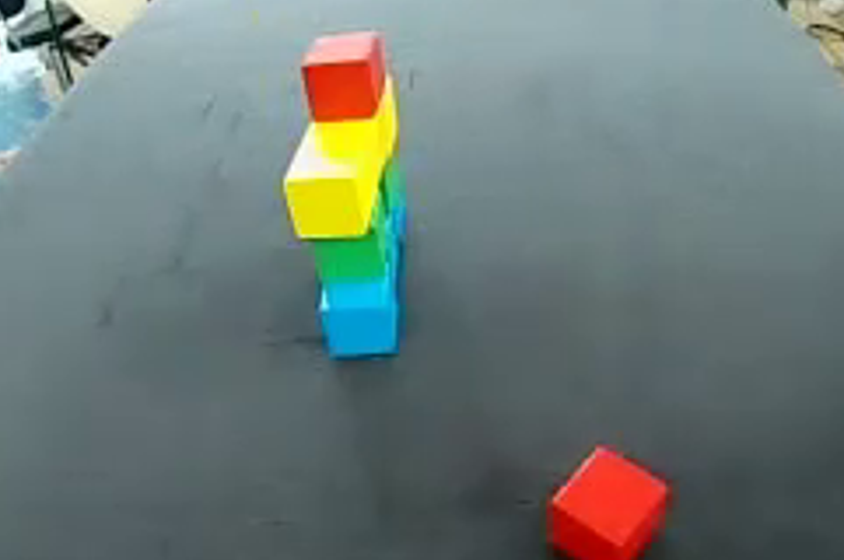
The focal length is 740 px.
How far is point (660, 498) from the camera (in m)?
0.25
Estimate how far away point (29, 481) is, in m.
0.29
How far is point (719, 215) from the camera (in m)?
0.40
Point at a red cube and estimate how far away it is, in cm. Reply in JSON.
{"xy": [611, 505], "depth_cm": 25.0}
